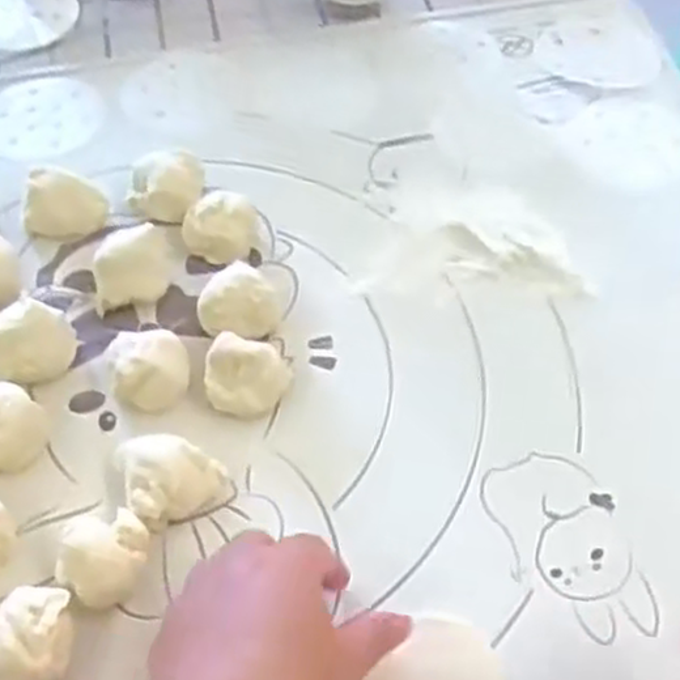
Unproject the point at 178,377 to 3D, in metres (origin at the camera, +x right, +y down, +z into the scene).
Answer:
(-0.086, 0.020, 0.502)

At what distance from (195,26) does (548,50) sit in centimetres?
26.2

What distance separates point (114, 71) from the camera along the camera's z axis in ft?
2.26

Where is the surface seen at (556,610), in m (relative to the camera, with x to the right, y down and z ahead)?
(0.101, 0.126, 0.444)

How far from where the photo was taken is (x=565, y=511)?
0.47 meters

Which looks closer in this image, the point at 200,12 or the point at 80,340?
the point at 80,340

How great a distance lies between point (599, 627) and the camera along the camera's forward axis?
438 mm

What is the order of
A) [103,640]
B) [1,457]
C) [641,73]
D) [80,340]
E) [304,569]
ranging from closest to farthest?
[304,569]
[103,640]
[1,457]
[80,340]
[641,73]

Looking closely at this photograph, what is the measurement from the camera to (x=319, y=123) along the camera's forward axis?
0.65 m

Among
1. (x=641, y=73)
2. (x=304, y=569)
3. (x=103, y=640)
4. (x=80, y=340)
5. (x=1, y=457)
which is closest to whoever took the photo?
(x=304, y=569)

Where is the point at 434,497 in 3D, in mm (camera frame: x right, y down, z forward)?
(48, 79, 478)

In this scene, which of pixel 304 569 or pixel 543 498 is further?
pixel 543 498

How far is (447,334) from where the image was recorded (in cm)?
53.7

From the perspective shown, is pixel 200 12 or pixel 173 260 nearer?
pixel 173 260

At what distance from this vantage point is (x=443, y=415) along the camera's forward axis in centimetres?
50.7

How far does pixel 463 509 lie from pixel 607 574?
2.90 inches

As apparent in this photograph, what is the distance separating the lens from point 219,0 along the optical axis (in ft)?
2.44

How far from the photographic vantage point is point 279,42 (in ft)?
2.33

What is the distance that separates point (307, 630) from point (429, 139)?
39.1 cm

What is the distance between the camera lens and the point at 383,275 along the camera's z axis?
1.861 ft

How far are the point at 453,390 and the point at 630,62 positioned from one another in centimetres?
30.7

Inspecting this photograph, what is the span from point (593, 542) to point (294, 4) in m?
0.48
